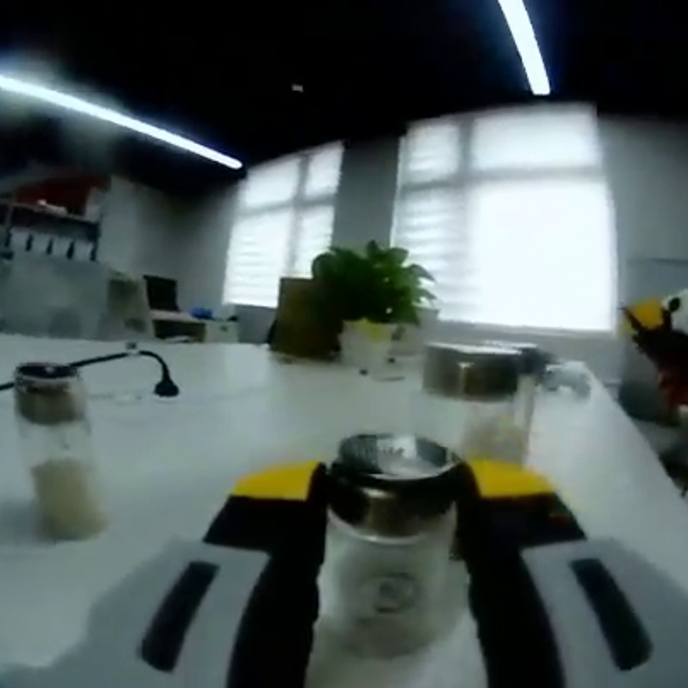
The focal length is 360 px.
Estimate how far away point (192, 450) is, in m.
0.268
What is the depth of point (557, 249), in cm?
229.2
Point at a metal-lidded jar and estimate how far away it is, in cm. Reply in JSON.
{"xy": [466, 403], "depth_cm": 17.5}
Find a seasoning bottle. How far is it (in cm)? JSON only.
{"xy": [394, 481], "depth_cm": 9.2}
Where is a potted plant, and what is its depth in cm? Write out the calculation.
Location: (372, 288)
Edge pixels: (331, 317), (427, 271)
Span in the image = √((427 − 331)² + (317 − 271)²) = 106 px
Real span ≈ 32.1 cm
Distance from the camera = focal length × real span / span in the image = 360 × 32.1 / 106 = 109.0 cm
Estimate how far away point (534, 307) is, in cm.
233.8
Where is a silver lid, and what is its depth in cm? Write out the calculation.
Location: (459, 370)
Edge pixels: (423, 369), (519, 375)
Span in the image = √((519 − 423)² + (375 − 369)²) = 96 px
Real span ≈ 5.2 cm
Distance from the camera = focal length × real span / span in the image = 360 × 5.2 / 96 = 19.5 cm
